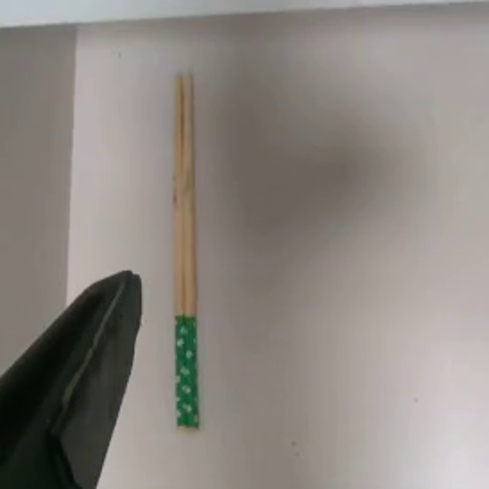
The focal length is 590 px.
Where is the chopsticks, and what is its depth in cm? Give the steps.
Pixel: (187, 255)
Edges: (180, 76), (187, 428)
Size in the image = √((187 - 180)² + (428 - 76)²) = 352 px
Actual size ≈ 25.1 cm
Distance = focal length × actual size / size in the image = 590 × 25.1 / 352 = 42.1 cm
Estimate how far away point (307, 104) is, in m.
0.418
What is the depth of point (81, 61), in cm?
40.7
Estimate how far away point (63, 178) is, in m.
0.389
